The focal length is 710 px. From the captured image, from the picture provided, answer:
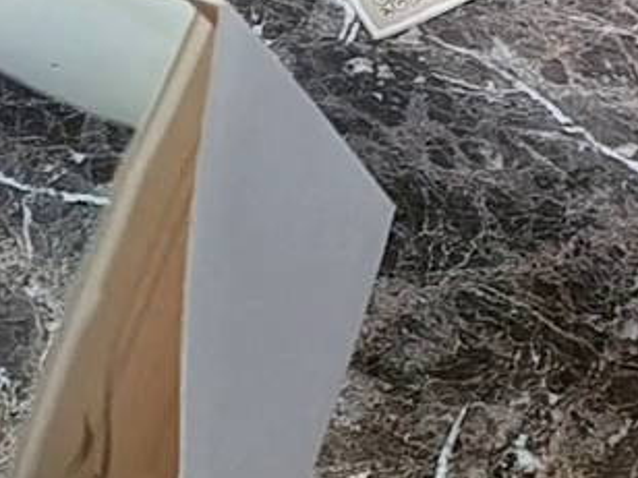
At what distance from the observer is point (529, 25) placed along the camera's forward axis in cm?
39.0

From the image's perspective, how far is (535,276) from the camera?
342mm

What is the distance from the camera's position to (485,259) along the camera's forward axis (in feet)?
1.14

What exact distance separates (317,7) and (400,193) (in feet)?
0.42

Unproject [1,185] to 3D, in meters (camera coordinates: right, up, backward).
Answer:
(-0.186, 0.031, -0.386)

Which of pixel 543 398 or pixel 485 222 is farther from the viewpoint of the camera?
pixel 485 222

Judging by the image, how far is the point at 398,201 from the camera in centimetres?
36.1

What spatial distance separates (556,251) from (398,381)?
101 mm

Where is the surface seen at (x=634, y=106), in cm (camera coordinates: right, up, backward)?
(17.8, 6.9, -36.7)

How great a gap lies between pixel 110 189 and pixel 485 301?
207 millimetres

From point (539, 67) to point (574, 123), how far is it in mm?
39

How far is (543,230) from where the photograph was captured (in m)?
0.35

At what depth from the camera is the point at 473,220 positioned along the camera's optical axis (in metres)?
0.35

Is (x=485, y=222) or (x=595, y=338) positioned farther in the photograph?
(x=485, y=222)

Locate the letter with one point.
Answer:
(218, 251)

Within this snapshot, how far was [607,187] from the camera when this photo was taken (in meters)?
0.35

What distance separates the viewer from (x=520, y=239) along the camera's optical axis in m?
0.35
